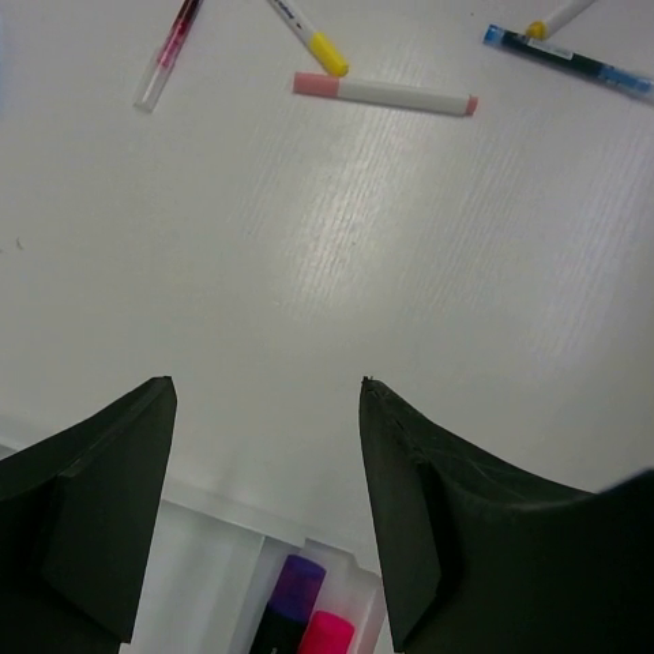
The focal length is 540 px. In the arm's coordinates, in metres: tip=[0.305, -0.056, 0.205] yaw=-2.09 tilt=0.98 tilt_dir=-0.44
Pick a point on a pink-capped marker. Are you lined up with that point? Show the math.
Pink-capped marker: pixel (384, 94)
Where the gripper would land, going straight down: (312, 388)
Error right in the image ≈ 0.051 m
Error up in the image ≈ 0.194 m
Image right, in the arm's axes = (cos(yaw), sin(yaw)) = (cos(-2.09), sin(-2.09)) = (-0.496, -0.868)
Image up, in the arm's axes = (-sin(yaw), cos(yaw)) = (0.868, -0.496)
Move = error right · image right + error up · image up = 0.051 · (-0.496, -0.868) + 0.194 · (0.868, -0.496) = (0.143, -0.140) m
Goal = tip + move = (0.305, -0.056) + (0.143, -0.140) = (0.448, -0.196) m
Distance to move = √(0.143² + (-0.140)²) = 0.200 m
Lined up (within 0.02 m)? 0.200 ≥ 0.02, so no
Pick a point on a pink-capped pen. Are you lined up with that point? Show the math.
Pink-capped pen: pixel (161, 67)
Where the gripper would land, going straight down: (312, 388)
Error right in the image ≈ -0.101 m
Error up in the image ≈ 0.222 m
Image right, in the arm's axes = (cos(yaw), sin(yaw)) = (cos(-2.09), sin(-2.09)) = (-0.496, -0.868)
Image up, in the arm's axes = (-sin(yaw), cos(yaw)) = (0.868, -0.496)
Move = error right · image right + error up · image up = -0.101 · (-0.496, -0.868) + 0.222 · (0.868, -0.496) = (0.243, -0.022) m
Goal = tip + move = (0.305, -0.056) + (0.243, -0.022) = (0.548, -0.078) m
Distance to move = √(0.243² + (-0.022)²) = 0.244 m
Lined up (within 0.02 m)? 0.244 ≥ 0.02, so no
